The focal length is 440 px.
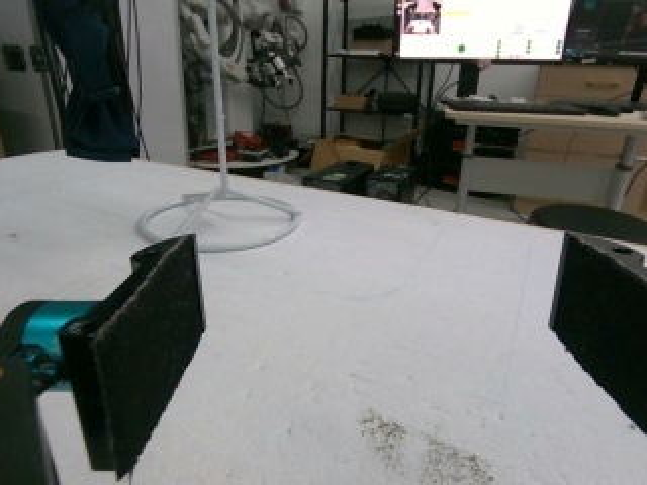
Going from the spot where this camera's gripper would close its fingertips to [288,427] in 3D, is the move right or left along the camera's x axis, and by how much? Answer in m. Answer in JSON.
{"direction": "left", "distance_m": 0.025}

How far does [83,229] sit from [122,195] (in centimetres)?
10.0

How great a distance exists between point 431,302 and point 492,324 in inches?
1.47

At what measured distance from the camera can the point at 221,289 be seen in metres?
0.28

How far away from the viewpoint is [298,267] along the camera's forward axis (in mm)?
309

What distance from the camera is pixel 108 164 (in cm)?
58.7

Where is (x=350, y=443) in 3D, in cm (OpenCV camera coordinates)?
(1.0, 7.7, 16.7)

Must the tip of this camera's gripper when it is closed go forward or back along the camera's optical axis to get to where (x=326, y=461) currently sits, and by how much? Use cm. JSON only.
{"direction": "forward", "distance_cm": 4.7}

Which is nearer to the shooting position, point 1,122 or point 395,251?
point 395,251

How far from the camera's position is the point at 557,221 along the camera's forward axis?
1.11m

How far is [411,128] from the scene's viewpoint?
322.8 cm

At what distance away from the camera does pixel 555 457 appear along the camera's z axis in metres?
0.16

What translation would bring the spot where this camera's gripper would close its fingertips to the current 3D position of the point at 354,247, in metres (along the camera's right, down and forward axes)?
(0.014, -0.002, 0.232)

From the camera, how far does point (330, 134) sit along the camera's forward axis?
3.67 m

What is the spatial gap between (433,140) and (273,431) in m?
2.85

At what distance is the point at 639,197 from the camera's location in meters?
2.21

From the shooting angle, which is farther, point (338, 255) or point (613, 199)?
point (613, 199)

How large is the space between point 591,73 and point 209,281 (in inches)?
98.86

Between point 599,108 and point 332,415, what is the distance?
5.498ft

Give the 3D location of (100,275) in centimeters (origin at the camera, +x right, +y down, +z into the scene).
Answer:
(-14.6, 2.2, 29.0)

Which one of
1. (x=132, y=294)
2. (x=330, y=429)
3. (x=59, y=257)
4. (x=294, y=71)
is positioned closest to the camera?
(x=132, y=294)

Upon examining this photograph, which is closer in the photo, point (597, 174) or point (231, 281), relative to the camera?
point (231, 281)

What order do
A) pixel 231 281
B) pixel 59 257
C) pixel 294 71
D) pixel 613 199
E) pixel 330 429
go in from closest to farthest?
pixel 330 429 → pixel 231 281 → pixel 59 257 → pixel 613 199 → pixel 294 71

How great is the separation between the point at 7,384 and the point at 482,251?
0.33m

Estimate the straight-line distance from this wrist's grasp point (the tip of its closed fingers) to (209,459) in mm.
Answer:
101

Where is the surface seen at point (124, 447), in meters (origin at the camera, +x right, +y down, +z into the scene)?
(-0.031, 0.032, 0.068)

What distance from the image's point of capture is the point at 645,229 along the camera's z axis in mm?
1058
